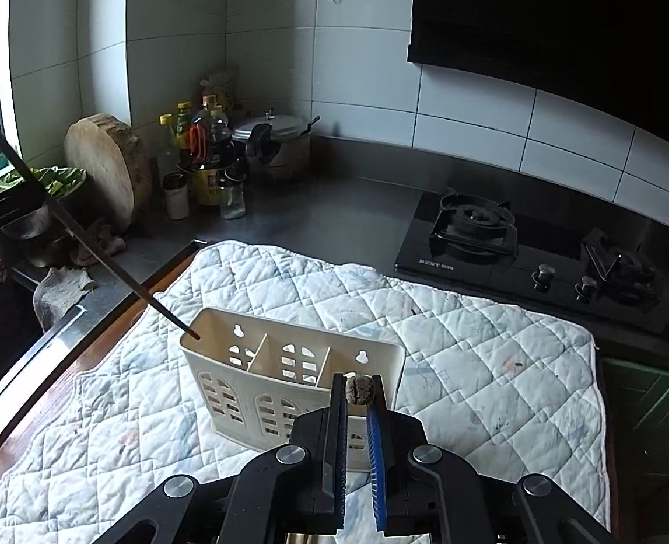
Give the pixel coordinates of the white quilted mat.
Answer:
(470, 360)

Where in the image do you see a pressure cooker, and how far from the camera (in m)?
(273, 144), 0.888 m

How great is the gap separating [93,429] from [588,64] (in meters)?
1.223

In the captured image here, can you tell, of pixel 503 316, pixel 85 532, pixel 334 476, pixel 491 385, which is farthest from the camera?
pixel 503 316

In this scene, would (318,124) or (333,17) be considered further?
(318,124)

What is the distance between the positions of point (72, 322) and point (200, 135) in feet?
1.685

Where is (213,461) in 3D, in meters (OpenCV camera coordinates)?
(-0.135, 0.204, 0.336)

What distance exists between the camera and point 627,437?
604 millimetres

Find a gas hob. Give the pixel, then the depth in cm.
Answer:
(534, 255), 77.0 cm

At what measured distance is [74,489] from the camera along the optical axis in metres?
0.274

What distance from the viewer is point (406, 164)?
1020mm

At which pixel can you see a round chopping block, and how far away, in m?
[110,167], 0.662 m

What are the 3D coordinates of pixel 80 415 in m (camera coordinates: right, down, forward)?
(-0.340, 0.181, 0.361)

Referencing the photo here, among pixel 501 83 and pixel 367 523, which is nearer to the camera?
pixel 367 523

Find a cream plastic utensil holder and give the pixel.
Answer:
(259,366)

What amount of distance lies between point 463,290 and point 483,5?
2.335ft

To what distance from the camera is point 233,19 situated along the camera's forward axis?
0.944m

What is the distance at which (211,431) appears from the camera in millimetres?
367

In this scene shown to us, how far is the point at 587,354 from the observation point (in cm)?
46.4

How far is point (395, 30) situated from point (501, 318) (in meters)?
0.819

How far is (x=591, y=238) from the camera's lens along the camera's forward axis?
78.1 centimetres

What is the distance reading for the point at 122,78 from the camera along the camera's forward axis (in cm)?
70.6
